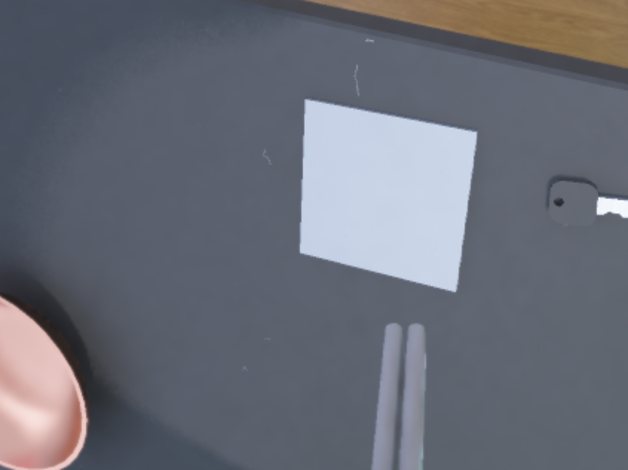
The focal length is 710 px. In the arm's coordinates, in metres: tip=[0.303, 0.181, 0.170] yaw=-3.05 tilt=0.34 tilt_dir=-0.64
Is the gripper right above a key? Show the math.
Key: pixel (590, 203)
Going straight down, the gripper lands at: (533, 109)
Gap right in the image ≈ 0.025 m
Gap up in the image ≈ -0.037 m
Image right, in the arm's axes = (cos(yaw), sin(yaw)) = (cos(-3.05), sin(-3.05)) = (-0.996, -0.091)
Image up, in the arm's axes = (-sin(yaw), cos(yaw)) = (0.091, -0.996)
Move = gap right × image right + gap up × image up = 0.025 × (-0.996, -0.091) + (-0.037) × (0.091, -0.996) = (-0.028, 0.035) m
New position = tip + move = (0.303, 0.181) + (-0.028, 0.035) = (0.275, 0.216) m
Distance to move = √((-0.028)² + 0.035²) = 0.045 m
Lined up (within 0.02 m)? 0.045 ≥ 0.02, so no
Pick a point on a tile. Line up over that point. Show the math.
Tile: pixel (385, 192)
Going straight down, the gripper lands at: (533, 109)
Gap right in the image ≈ -0.063 m
Gap up in the image ≈ -0.042 m
Image right, in the arm's axes = (cos(yaw), sin(yaw)) = (cos(-3.05), sin(-3.05)) = (-0.996, -0.091)
Image up, in the arm's axes = (-sin(yaw), cos(yaw)) = (0.091, -0.996)
Move = gap right × image right + gap up × image up = -0.063 × (-0.996, -0.091) + (-0.042) × (0.091, -0.996) = (0.059, 0.048) m
New position = tip + move = (0.303, 0.181) + (0.059, 0.048) = (0.362, 0.229) m
Distance to move = √(0.059² + 0.048²) = 0.076 m
Lined up to begin with (within 0.02 m)? 0.076 ≥ 0.02, so no
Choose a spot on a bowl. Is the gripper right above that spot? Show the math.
Bowl: pixel (8, 380)
Going straight down, the gripper lands at: (533, 109)
Gap right in the image ≈ -0.317 m
Gap up in the image ≈ -0.196 m
Image right, in the arm's axes = (cos(yaw), sin(yaw)) = (cos(-3.05), sin(-3.05)) = (-0.996, -0.091)
Image up, in the arm's axes = (-sin(yaw), cos(yaw)) = (0.091, -0.996)
Move = gap right × image right + gap up × image up = -0.317 × (-0.996, -0.091) + (-0.196) × (0.091, -0.996) = (0.298, 0.224) m
New position = tip + move = (0.303, 0.181) + (0.298, 0.224) = (0.601, 0.405) m
Distance to move = √(0.298² + 0.224²) = 0.373 m
Lined up (within 0.02 m)? 0.373 ≥ 0.02, so no
